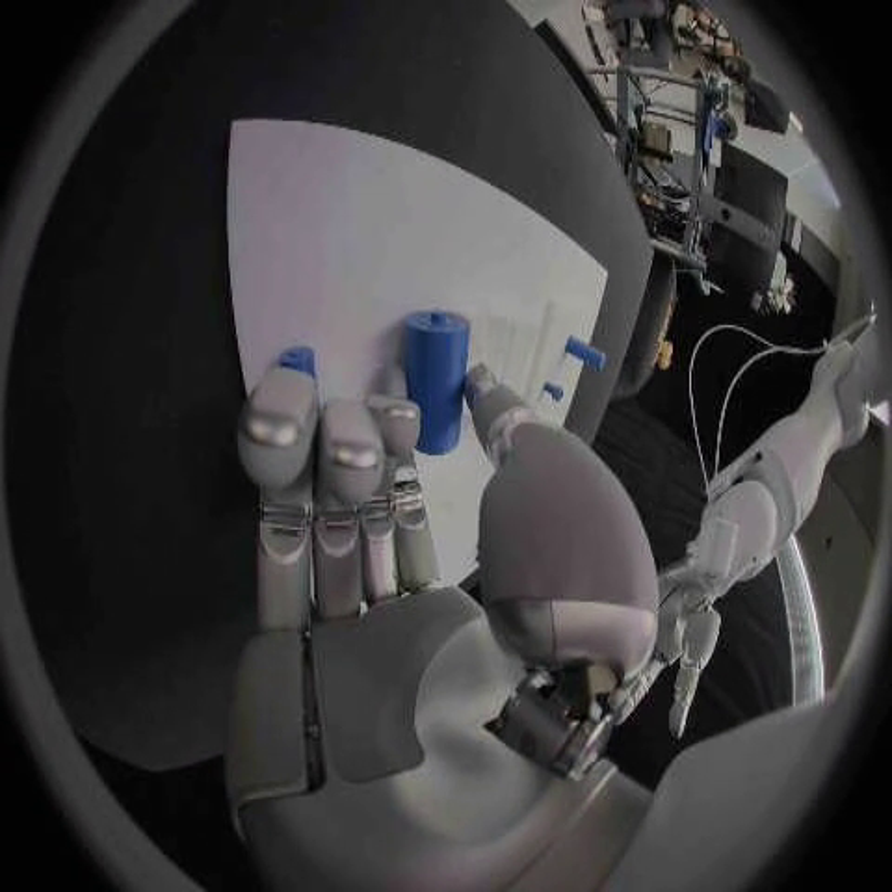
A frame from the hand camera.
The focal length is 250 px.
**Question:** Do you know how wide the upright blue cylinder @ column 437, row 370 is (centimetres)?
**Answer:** 3.0 centimetres

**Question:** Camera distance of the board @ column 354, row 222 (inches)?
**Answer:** 3.3 inches

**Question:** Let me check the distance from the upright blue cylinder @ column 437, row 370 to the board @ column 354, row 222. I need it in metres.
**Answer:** 0.066 metres

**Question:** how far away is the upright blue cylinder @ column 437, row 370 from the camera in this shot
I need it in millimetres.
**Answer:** 116 millimetres

